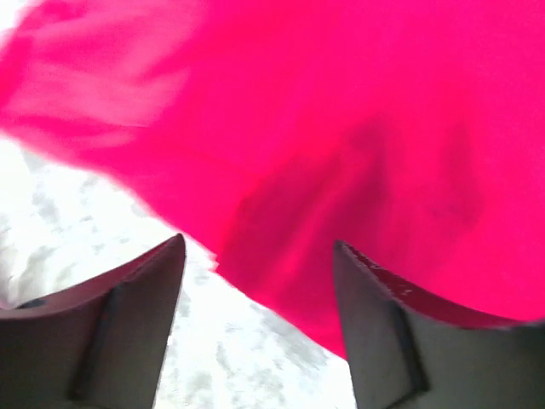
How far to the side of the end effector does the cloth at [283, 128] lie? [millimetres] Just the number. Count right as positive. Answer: +12
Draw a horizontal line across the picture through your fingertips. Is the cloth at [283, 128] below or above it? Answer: above
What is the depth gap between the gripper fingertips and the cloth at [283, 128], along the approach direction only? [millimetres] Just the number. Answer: 72
